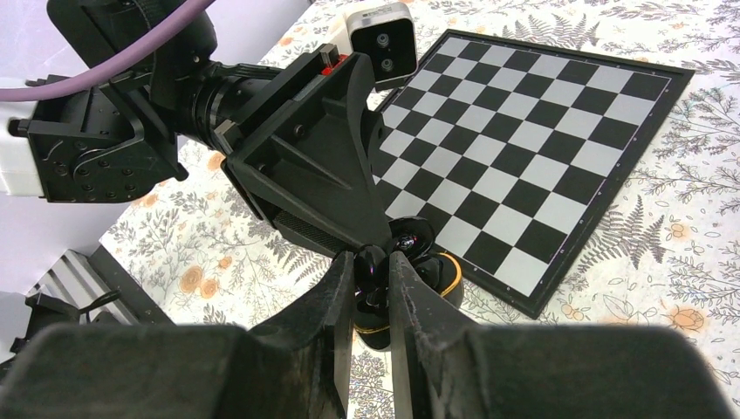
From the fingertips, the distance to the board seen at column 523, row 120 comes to 35.5cm.
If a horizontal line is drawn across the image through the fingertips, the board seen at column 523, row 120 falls above it.
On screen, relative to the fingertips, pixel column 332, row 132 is higher.
